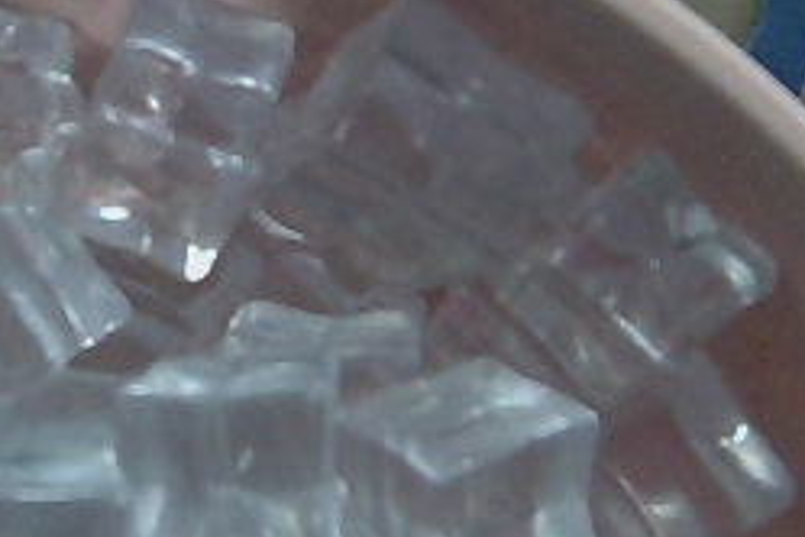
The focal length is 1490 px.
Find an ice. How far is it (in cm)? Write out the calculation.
Location: (467, 464)
Edges: (349, 510), (585, 498)
Size in the image = √((585 − 349)² + (510 − 498)²) = 236 px
Real size ≈ 2.5 cm
Distance = focal length × real size / size in the image = 1490 × 2.5 / 236 = 15.8 cm
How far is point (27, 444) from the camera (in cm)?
15.4
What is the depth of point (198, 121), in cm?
17.1
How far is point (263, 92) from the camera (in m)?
0.169
